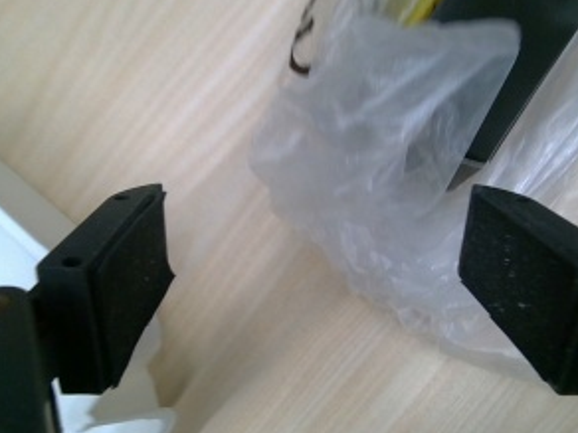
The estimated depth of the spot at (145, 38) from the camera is twenty-three centimetres.
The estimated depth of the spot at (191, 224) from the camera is twenty-two centimetres.
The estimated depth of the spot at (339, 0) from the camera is twenty-one centimetres.
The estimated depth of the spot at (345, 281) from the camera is twenty-one centimetres.
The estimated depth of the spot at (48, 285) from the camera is seven centimetres.
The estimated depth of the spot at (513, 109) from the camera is eighteen centimetres.
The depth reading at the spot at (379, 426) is twenty centimetres.
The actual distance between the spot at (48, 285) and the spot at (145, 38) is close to twenty centimetres.
